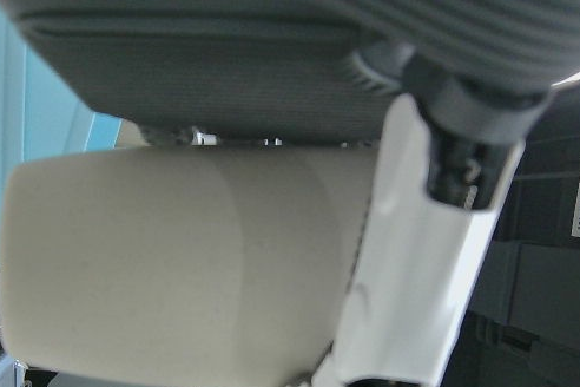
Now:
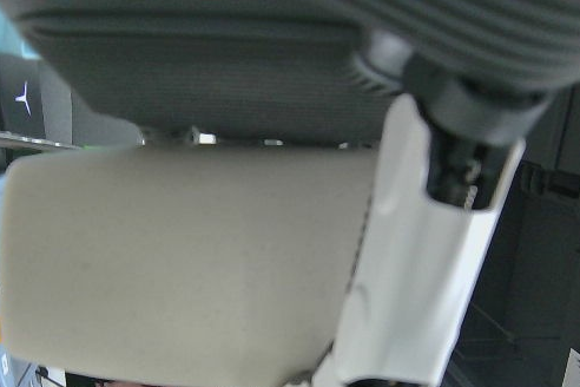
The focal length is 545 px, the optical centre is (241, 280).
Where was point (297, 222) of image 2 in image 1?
moved
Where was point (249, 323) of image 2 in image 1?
moved
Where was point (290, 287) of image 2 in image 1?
moved
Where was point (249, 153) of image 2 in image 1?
moved
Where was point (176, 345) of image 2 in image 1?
moved
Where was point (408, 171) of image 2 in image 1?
on the gripper
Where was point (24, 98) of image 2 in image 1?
hidden
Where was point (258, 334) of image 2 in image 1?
moved
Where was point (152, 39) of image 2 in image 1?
on the gripper
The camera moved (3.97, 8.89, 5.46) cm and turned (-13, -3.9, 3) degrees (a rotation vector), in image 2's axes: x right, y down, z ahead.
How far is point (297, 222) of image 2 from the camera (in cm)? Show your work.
Same point in image 1: it moved, so can't triangulate
Estimated depth ≈ 9.8 cm
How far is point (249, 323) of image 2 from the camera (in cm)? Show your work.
Same point in image 1: it moved, so can't triangulate
Estimated depth ≈ 9.9 cm
